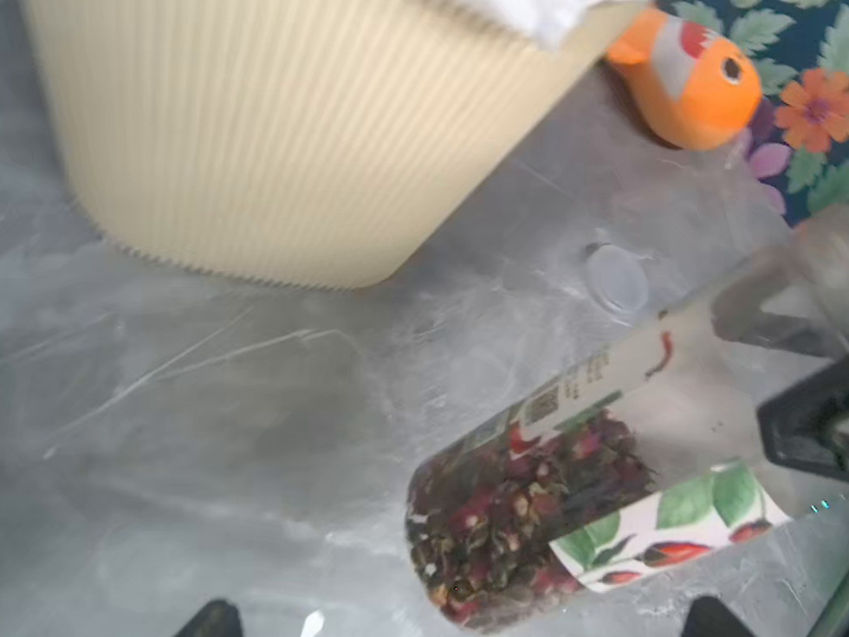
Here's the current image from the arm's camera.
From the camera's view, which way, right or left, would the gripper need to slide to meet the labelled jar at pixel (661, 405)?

right

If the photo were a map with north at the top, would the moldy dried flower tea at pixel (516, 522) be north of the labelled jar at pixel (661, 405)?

no

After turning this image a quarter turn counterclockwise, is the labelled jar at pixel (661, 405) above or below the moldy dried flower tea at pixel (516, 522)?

above

